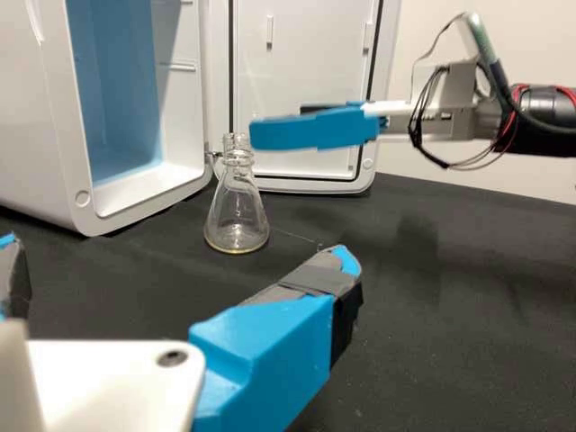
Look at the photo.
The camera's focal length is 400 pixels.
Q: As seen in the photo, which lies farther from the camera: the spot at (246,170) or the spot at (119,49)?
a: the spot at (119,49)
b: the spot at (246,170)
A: a: the spot at (119,49)
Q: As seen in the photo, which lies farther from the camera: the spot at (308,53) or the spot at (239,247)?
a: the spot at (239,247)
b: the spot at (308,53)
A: b: the spot at (308,53)
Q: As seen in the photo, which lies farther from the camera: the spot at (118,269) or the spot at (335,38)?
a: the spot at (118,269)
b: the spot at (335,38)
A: b: the spot at (335,38)
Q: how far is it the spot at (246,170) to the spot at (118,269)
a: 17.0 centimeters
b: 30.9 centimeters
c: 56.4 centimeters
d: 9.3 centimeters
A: a: 17.0 centimeters
